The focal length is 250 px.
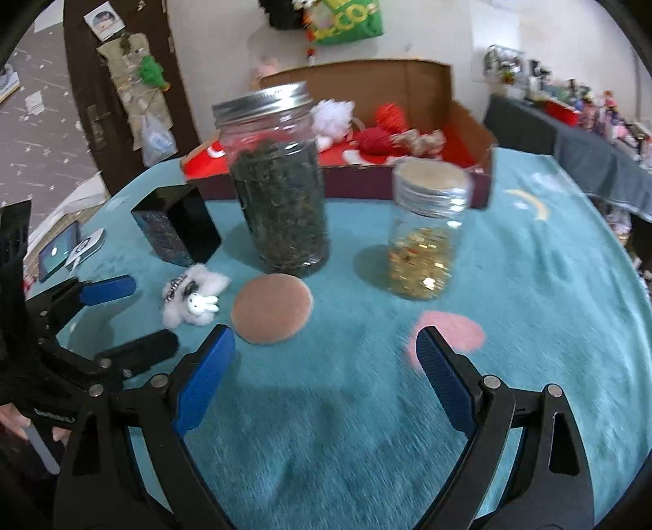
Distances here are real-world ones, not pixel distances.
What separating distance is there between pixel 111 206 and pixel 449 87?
0.739 metres

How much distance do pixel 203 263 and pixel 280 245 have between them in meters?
0.094

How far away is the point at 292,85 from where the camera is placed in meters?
0.104

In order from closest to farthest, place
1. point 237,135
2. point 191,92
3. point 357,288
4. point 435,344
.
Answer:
point 435,344 < point 237,135 < point 357,288 < point 191,92

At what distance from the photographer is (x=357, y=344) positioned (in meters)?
0.137

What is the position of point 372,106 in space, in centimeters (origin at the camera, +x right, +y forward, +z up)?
(8.7, 38.6, 27.5)

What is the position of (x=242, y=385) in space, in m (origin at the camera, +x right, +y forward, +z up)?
(-0.047, 0.125, -0.072)

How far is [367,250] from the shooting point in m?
0.193

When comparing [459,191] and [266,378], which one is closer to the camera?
[459,191]

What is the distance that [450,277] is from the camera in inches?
6.29

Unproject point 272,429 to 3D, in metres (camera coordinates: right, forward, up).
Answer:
(-0.026, 0.106, -0.086)

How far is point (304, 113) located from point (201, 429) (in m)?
0.184

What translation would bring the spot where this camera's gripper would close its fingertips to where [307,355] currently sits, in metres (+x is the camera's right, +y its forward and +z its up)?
(-0.010, 0.007, -0.018)

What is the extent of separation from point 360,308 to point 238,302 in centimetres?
8.3

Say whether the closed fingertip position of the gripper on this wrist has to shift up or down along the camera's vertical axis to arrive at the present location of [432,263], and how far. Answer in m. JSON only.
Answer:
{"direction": "up", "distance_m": 0.035}

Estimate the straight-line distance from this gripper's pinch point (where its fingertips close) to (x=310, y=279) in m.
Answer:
0.057

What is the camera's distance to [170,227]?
0.569 feet

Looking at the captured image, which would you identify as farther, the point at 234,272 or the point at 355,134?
the point at 355,134

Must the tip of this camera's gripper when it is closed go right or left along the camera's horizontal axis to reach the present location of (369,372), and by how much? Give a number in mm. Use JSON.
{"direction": "right", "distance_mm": 23}

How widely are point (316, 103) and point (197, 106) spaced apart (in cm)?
148.5

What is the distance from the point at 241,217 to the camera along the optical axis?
0.847 ft

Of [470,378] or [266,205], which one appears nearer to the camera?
[470,378]

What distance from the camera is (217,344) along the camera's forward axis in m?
0.095

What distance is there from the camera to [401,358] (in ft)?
0.413

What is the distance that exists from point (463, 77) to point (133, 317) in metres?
1.436

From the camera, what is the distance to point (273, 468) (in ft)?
0.294

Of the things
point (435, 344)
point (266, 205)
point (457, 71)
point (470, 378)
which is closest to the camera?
point (470, 378)
